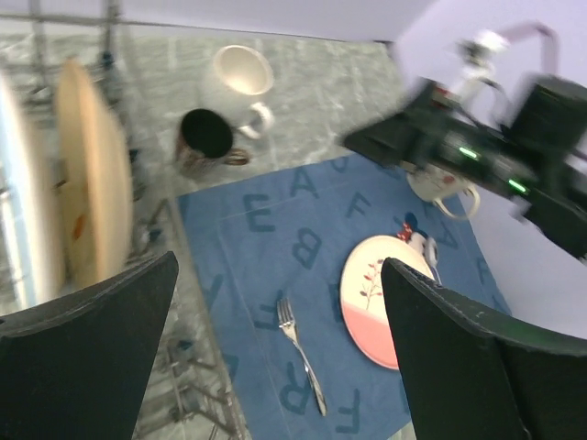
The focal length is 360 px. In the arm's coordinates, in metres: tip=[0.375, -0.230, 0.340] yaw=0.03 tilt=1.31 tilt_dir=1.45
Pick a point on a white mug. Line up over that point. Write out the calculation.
White mug: at (235, 75)
Spot straight below the gripper: (154, 331)
Gap right in the image ≈ 0.047 m
Gap up in the image ≈ 0.348 m
Image right, in the arm's axes = (cos(yaw), sin(yaw)) = (cos(0.03), sin(0.03)) = (1.000, 0.030)
Image up, in the arm's axes = (-sin(yaw), cos(yaw)) = (-0.030, 1.000)
Move = gap right * image right + gap up * image up = 0.047 * (1.000, 0.030) + 0.348 * (-0.030, 1.000) = (0.037, 0.349) m
Target = tip + move = (0.375, -0.230) + (0.037, 0.349) = (0.412, 0.119) m
Distance to move = sqrt(0.037^2 + 0.349^2) = 0.351 m
Lined up before moving (within 0.02 m)? 0.351 >= 0.02, so no
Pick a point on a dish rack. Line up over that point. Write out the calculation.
Dish rack: at (190, 396)
Spot straight below the gripper: (154, 331)
Gap right in the image ≈ 0.050 m
Gap up in the image ≈ -0.070 m
Image right, in the arm's axes = (cos(yaw), sin(yaw)) = (cos(0.03), sin(0.03)) = (1.000, 0.030)
Image up, in the arm's axes = (-sin(yaw), cos(yaw)) = (-0.030, 1.000)
Move = gap right * image right + gap up * image up = 0.050 * (1.000, 0.030) + (-0.070) * (-0.030, 1.000) = (0.052, -0.069) m
Target = tip + move = (0.375, -0.230) + (0.052, -0.069) = (0.427, -0.299) m
Distance to move = sqrt(0.052^2 + (-0.069)^2) = 0.086 m
Lined up before moving (within 0.02 m)? 0.086 >= 0.02, so no
